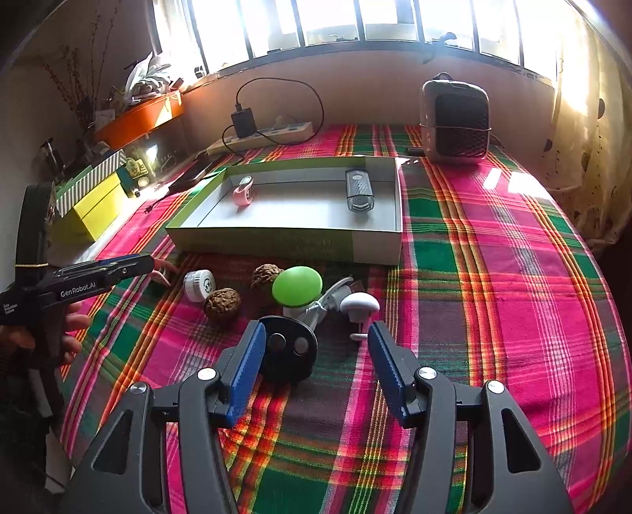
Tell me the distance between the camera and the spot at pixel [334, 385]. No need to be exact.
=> roughly 136 mm
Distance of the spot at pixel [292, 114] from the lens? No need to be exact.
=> roughly 531 mm
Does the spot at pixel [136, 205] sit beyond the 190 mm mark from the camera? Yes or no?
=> yes
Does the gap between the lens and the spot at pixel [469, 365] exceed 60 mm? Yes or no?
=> yes
